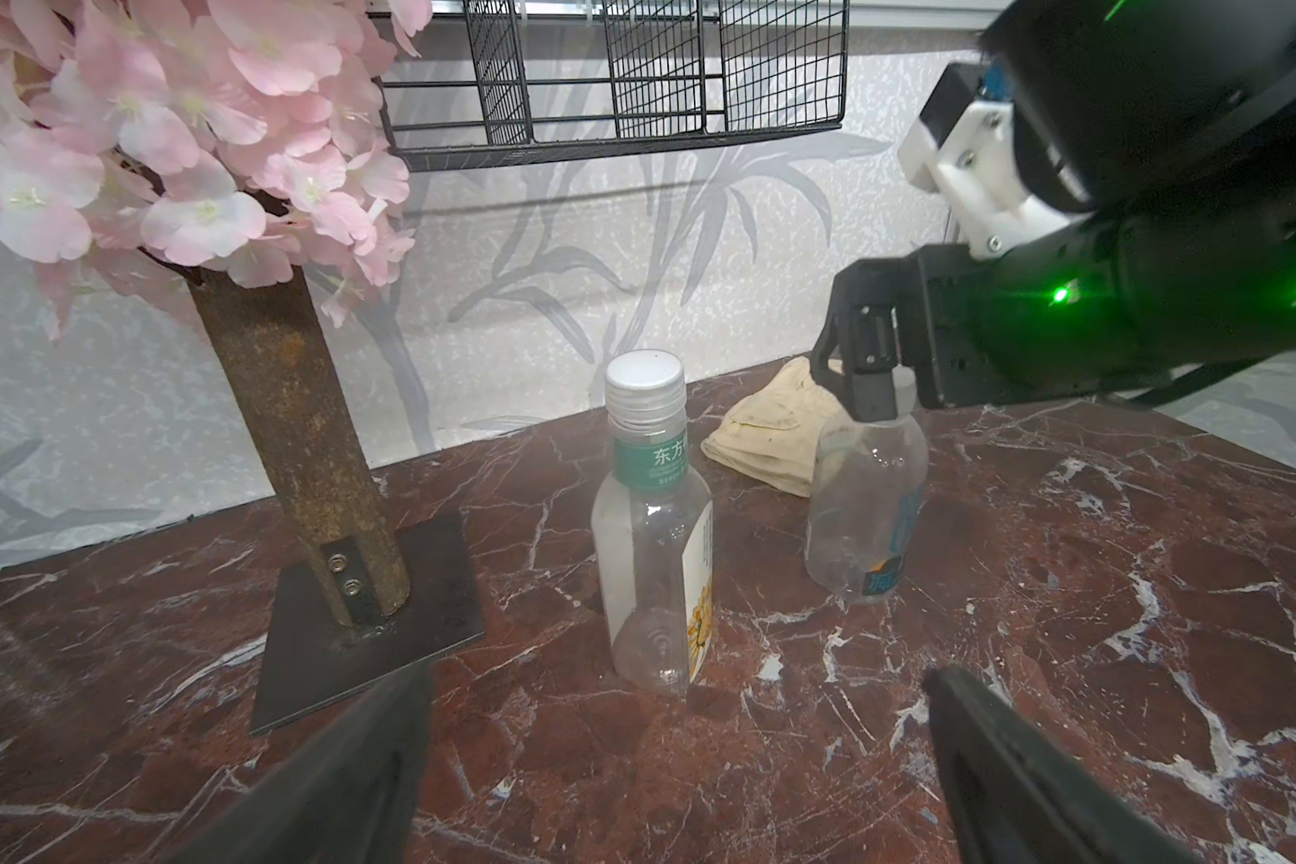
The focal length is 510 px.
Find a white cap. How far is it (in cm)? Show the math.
Position in the image: (644, 381)
Opposite edges: (645, 350), (645, 432)
Apparent span = 432 − 350 = 82 px
Real span ≈ 4.0 cm
Distance from the camera = focal length × real span / apparent span = 510 × 4.0 / 82 = 24.9 cm
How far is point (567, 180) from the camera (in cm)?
55.0
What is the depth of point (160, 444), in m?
0.481
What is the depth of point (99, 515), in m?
0.482
